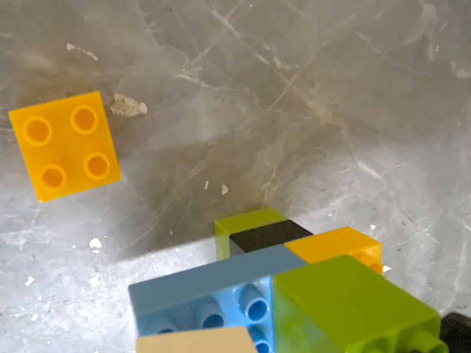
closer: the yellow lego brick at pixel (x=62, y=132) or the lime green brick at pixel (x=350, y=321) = lime green brick
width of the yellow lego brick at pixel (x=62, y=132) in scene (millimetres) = 31
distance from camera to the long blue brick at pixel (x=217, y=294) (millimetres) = 122
